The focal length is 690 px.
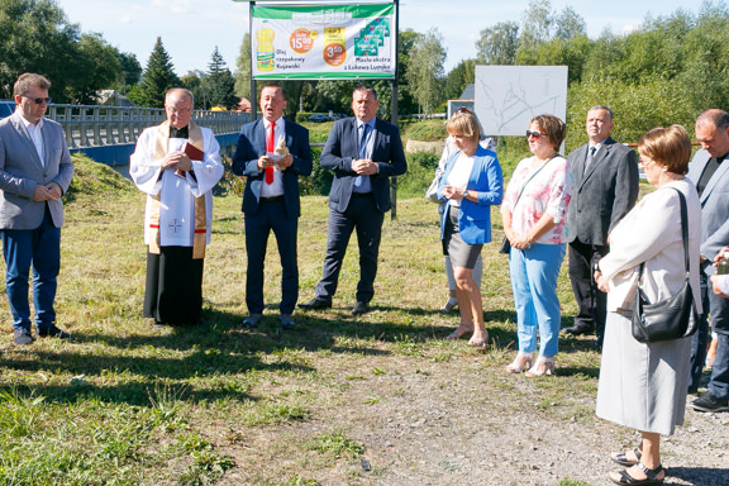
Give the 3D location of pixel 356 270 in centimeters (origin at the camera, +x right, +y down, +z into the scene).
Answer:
(-11, 34, 894)

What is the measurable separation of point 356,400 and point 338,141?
300cm

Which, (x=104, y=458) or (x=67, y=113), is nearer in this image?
(x=104, y=458)

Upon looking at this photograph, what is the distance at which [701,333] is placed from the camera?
17.2ft

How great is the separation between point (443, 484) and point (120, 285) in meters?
5.16

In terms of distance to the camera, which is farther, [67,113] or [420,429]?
[67,113]

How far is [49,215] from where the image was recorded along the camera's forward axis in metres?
5.90

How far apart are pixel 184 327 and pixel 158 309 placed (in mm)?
283

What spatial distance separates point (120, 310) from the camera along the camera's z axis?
6.83 m

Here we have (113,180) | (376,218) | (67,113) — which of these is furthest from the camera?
(67,113)

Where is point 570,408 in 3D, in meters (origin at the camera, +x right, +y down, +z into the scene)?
(1.43, 1.14, 4.90)

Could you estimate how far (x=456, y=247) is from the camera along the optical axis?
598 cm

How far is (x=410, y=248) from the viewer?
421 inches

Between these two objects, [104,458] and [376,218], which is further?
[376,218]

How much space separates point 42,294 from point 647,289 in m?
4.88

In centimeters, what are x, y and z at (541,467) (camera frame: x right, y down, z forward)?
(101, 128, 405)

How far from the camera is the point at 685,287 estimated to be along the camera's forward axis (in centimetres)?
344

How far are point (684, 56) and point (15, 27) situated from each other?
195ft

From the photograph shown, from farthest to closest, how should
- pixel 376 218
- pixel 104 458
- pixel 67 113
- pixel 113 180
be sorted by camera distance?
pixel 67 113
pixel 113 180
pixel 376 218
pixel 104 458

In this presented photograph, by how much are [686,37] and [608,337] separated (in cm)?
6872

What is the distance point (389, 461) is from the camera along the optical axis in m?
4.08

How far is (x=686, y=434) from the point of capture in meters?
4.57

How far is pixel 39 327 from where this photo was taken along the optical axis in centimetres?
601
